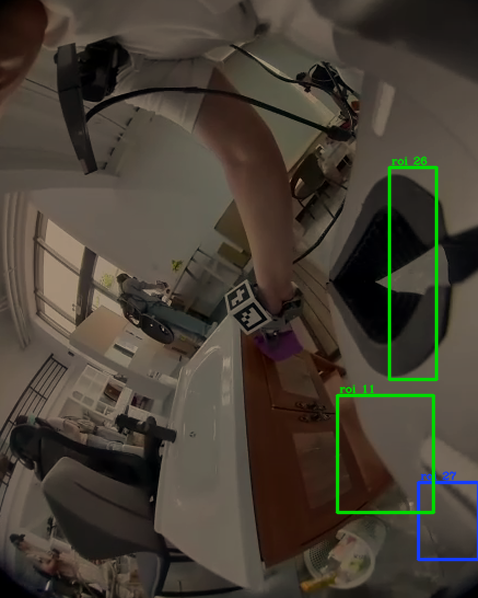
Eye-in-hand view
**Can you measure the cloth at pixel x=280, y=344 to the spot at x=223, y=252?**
2.45 m.

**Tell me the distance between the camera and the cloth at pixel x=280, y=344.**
0.41 m.

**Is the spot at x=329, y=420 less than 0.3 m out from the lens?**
No.

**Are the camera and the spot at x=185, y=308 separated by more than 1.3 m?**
Yes.

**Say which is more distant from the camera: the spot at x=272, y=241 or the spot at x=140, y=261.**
The spot at x=140, y=261.

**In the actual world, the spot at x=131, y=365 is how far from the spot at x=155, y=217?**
2.53 m.

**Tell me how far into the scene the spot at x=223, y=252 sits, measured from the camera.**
2.67 m.

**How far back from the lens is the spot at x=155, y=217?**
2.31 m.

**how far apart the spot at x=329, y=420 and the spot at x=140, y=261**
3.19 m.

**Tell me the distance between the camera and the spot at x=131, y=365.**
2.59 m.

